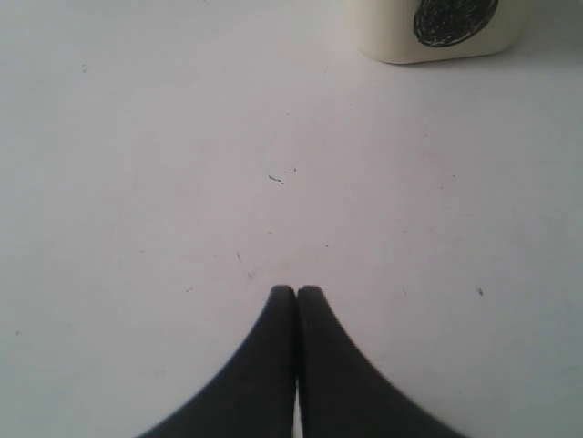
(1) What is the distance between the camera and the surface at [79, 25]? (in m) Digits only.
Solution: 0.538
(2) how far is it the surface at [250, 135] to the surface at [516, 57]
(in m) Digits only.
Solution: 0.279
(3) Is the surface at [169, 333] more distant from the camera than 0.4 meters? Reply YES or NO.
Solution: NO
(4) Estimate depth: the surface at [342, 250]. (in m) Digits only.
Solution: 0.296
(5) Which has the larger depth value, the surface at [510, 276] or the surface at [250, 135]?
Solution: surface at [250, 135]
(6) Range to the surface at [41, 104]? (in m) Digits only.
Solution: 0.439
